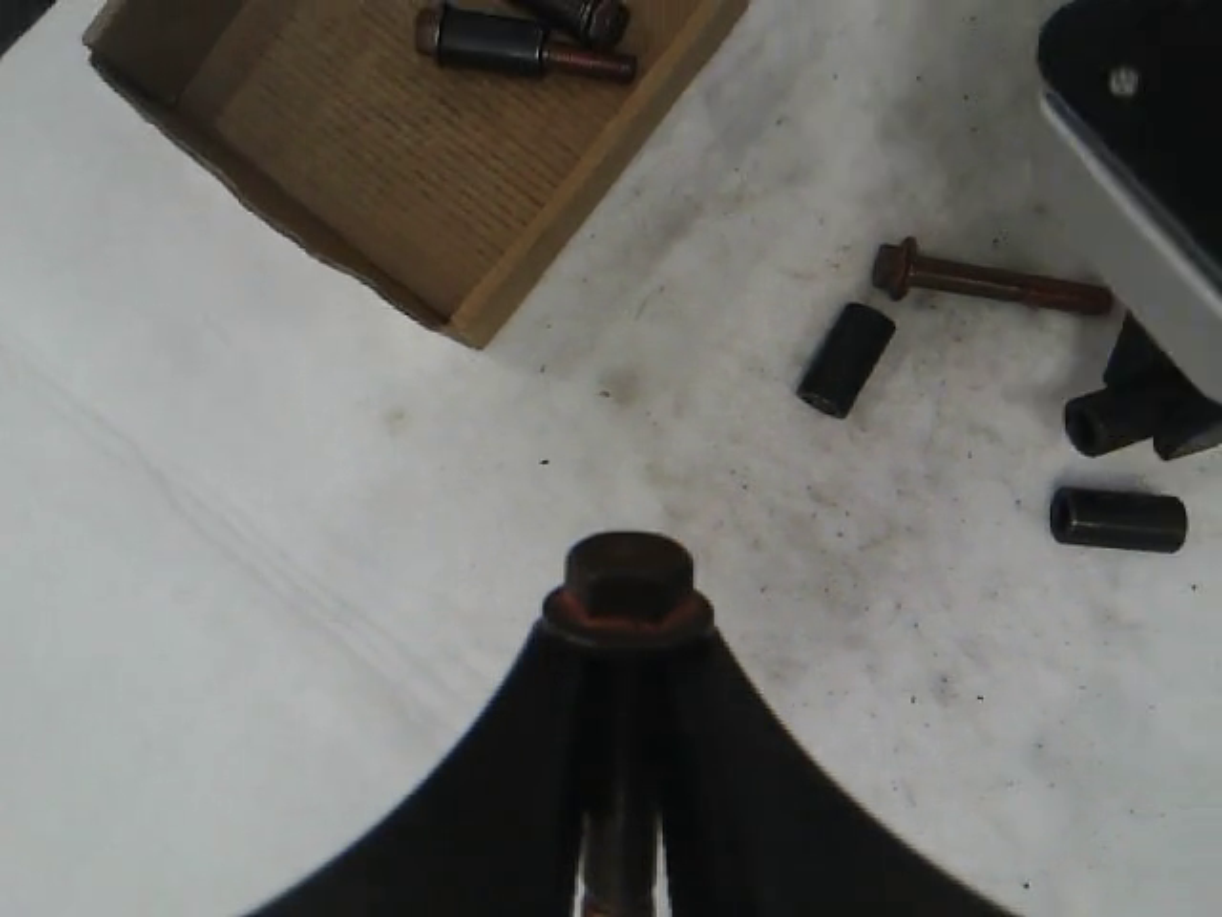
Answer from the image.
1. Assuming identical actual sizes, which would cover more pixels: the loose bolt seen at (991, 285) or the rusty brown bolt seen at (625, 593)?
the rusty brown bolt
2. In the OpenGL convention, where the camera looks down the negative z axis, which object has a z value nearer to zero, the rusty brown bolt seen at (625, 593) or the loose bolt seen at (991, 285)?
the rusty brown bolt
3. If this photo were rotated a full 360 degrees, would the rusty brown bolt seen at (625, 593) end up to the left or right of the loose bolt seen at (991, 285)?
left
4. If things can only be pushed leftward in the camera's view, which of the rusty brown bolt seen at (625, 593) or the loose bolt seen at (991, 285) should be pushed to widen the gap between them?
the rusty brown bolt
